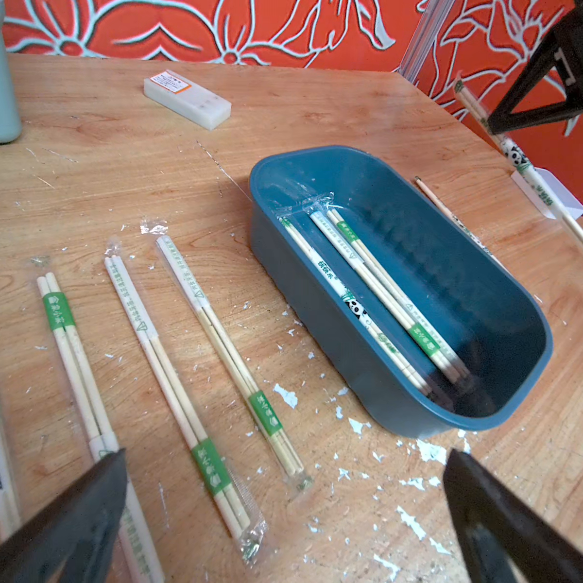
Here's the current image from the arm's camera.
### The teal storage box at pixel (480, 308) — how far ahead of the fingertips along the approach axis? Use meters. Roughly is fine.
0.19 meters.

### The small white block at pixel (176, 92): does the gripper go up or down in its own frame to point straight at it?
Up.

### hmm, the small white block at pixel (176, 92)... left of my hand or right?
Left.

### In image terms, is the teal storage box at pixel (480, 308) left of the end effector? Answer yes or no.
No.

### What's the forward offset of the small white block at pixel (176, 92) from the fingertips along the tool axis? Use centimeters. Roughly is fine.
39 centimeters.

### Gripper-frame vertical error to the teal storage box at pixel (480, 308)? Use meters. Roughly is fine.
0.06 meters down.

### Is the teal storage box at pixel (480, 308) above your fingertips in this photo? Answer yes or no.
Yes.

